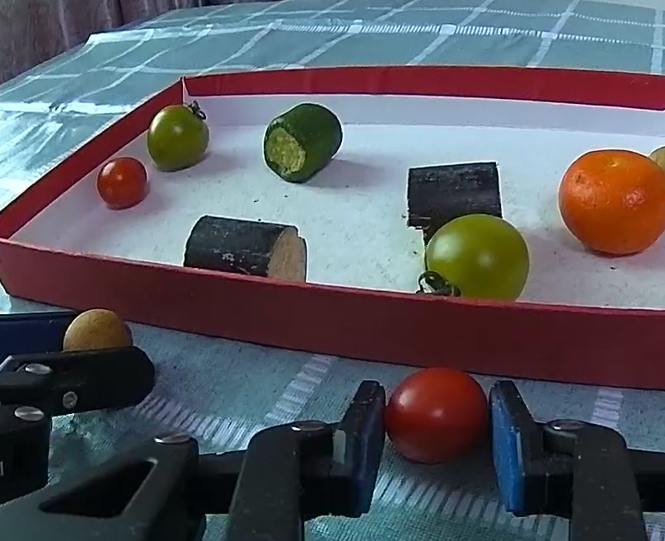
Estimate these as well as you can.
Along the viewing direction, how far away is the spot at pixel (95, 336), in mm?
192
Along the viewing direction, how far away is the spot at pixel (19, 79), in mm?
655
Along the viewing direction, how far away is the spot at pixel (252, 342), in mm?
209
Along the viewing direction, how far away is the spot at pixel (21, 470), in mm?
122
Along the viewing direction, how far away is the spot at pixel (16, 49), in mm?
889
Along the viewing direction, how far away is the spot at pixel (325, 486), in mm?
93
